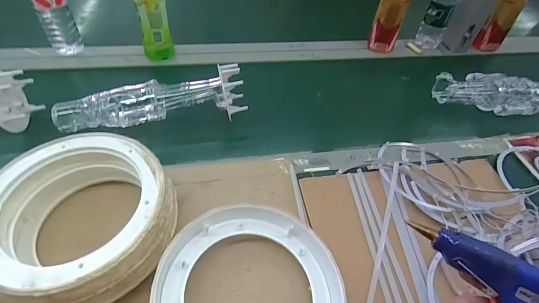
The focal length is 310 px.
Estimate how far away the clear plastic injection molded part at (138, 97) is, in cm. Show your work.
Edge pixels: (51, 119), (242, 83)
Physical size ≈ 34.5 cm
Size in the image = √((242 − 51)² + (119 − 83)²) = 194 px
Depth = focal length × physical size / size in the image = 310 × 34.5 / 194 = 55.1 cm
